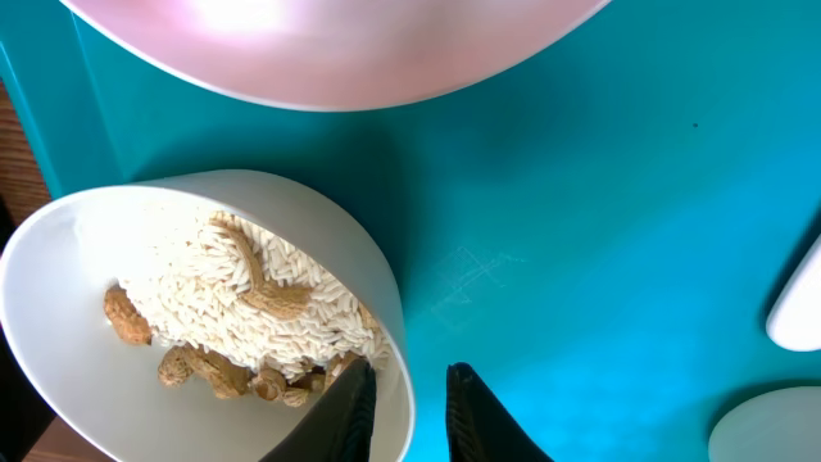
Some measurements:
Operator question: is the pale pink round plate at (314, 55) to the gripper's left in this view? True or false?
True.

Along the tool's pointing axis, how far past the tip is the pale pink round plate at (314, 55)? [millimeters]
46 millimeters in the pointing direction.

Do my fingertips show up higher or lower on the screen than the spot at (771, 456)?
The fingertips are higher in the 2D image.

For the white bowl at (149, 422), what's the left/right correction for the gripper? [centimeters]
9.1 centimeters to the left, roughly.

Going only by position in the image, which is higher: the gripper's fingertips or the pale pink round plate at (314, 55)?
In the image, the pale pink round plate at (314, 55) appears higher than the gripper's fingertips.

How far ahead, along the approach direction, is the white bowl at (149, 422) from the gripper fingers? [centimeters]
2.9 centimeters ahead.

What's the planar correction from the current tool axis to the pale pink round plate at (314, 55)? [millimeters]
Go 24 millimeters to the left and 66 millimeters up.

